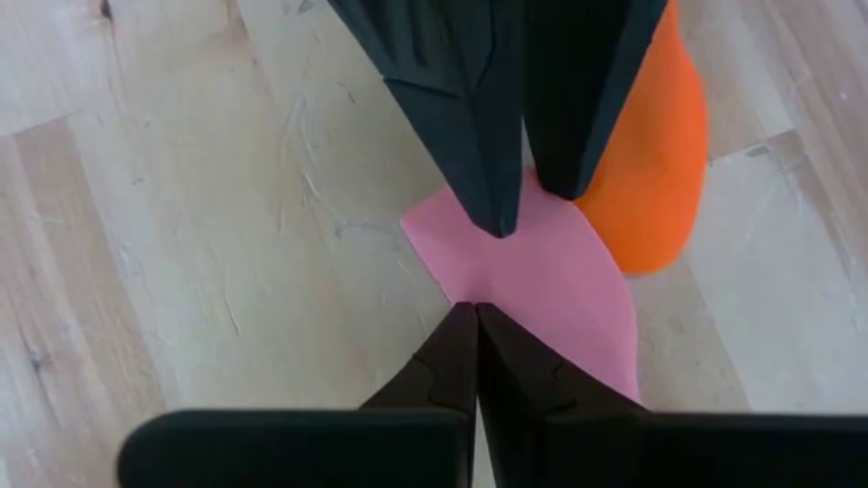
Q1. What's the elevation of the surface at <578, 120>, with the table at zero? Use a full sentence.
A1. The surface at <578, 120> is 2.6 centimeters above the table.

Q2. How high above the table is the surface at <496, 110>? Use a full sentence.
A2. Relative to the table, the height of the surface at <496, 110> is 4.4 centimeters.

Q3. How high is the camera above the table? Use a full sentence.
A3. The camera is 11.0 centimeters above the table.

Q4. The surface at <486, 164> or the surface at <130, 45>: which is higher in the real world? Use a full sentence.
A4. The one that's higher is the surface at <486, 164>.

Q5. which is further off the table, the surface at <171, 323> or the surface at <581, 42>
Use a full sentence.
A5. The one that's higher is the surface at <581, 42>.

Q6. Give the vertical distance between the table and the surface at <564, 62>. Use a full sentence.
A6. Relative to the table, the height of the surface at <564, 62> is 3.0 centimeters.

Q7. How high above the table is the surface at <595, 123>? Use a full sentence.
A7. Measured up from the table, the surface at <595, 123> is at 2.8 centimeters.

